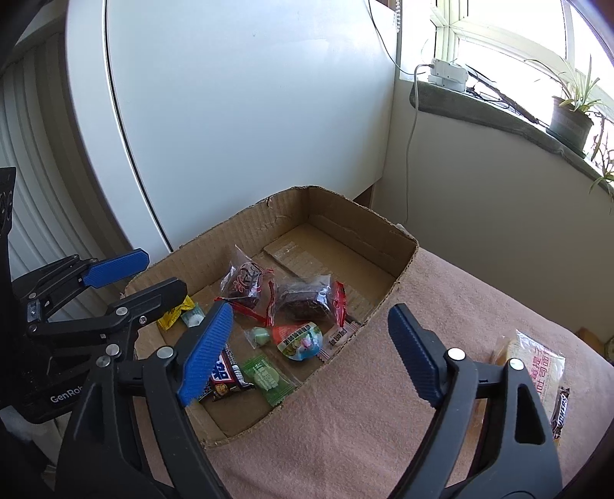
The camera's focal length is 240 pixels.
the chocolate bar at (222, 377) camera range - 16 cm
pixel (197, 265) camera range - 23 cm
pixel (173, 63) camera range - 15 cm
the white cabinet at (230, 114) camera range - 24 cm
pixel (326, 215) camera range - 30 cm
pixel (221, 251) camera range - 25 cm
